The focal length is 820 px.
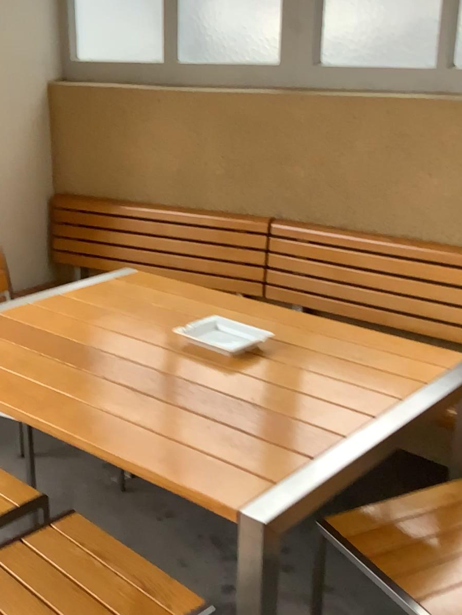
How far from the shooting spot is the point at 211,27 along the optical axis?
3.23 m

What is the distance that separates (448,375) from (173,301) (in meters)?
0.78

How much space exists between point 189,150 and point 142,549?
161cm

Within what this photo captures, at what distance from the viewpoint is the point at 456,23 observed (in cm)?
275

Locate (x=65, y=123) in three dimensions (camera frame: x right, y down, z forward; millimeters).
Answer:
(-710, -787, 3495)

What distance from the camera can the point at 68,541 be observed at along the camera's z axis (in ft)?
5.49

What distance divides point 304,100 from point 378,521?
5.58ft

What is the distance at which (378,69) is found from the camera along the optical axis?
2.92 metres

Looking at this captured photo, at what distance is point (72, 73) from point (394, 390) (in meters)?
2.29

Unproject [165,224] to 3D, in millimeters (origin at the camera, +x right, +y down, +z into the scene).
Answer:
(-266, -338, 3335)

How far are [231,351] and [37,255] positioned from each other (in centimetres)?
196

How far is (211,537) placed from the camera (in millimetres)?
2457

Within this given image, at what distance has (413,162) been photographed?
2.80 meters

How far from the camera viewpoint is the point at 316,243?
3.02 m

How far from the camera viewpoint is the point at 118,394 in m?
1.70

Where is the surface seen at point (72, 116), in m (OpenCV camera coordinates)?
(-0.67, -0.81, 3.47)

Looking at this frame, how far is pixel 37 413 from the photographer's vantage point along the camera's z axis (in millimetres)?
1624
